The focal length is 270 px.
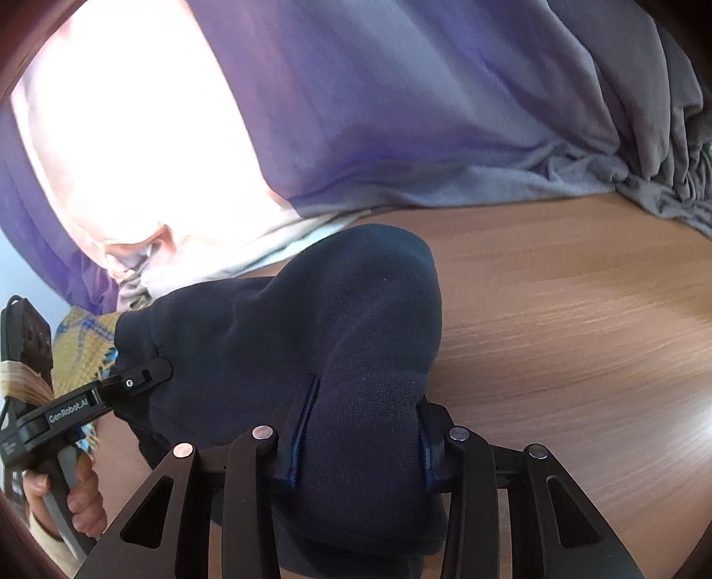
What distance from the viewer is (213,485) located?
0.206 feet

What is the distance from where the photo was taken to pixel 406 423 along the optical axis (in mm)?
88

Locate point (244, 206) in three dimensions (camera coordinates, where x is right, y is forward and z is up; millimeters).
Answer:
(-181, 382, 153)

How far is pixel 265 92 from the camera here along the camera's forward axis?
23.9 centimetres

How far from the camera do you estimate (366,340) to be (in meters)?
0.119

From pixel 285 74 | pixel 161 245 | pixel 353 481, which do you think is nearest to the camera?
pixel 353 481

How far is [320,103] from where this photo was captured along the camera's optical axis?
0.729 ft

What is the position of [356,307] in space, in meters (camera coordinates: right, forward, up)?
(-0.002, 0.131, -0.002)

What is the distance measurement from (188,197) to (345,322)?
0.384 metres

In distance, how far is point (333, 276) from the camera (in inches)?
5.55

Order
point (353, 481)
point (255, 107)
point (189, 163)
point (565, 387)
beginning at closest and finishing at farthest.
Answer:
point (353, 481) → point (565, 387) → point (255, 107) → point (189, 163)

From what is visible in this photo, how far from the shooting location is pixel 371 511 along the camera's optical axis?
7.0 centimetres

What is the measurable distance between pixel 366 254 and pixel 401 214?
0.245 meters

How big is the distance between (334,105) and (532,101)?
256 millimetres

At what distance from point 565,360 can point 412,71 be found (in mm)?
291

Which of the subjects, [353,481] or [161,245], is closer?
[353,481]

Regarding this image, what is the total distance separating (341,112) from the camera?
22.8cm

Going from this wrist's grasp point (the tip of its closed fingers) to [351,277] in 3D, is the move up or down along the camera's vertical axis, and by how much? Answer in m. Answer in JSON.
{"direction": "up", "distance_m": 0.050}

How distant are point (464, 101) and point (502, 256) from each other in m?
0.178

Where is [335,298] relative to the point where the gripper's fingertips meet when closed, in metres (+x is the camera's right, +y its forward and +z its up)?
(-0.013, 0.008, 0.040)

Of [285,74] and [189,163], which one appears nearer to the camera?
[285,74]

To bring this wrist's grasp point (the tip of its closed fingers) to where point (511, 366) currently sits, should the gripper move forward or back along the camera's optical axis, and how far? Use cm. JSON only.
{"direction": "forward", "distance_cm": 5.6}

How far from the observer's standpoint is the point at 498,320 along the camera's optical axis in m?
0.214

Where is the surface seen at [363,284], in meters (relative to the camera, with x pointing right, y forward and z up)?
(0.002, 0.136, 0.010)

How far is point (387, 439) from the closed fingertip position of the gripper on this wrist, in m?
0.047

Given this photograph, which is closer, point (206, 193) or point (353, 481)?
point (353, 481)

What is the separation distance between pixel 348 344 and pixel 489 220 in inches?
10.60
